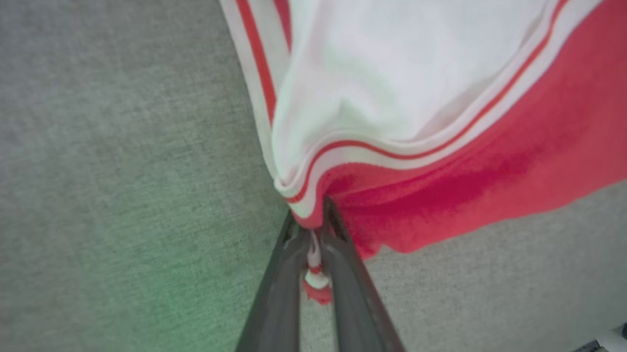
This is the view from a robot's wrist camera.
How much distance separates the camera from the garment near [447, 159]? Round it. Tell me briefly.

Maybe 4 inches.

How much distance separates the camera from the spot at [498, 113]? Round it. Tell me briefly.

Maybe 4 inches.

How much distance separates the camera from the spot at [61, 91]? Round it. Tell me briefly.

Maybe 3 inches.

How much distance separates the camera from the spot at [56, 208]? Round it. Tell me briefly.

Maybe 3 inches.

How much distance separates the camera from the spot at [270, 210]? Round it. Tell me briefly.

Maybe 4 inches.

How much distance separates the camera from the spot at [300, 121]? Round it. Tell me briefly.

Maybe 3 inches.

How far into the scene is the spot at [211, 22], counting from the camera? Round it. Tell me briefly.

Estimated at 3 inches.

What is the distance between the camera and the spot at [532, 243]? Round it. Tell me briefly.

5 inches from the camera.

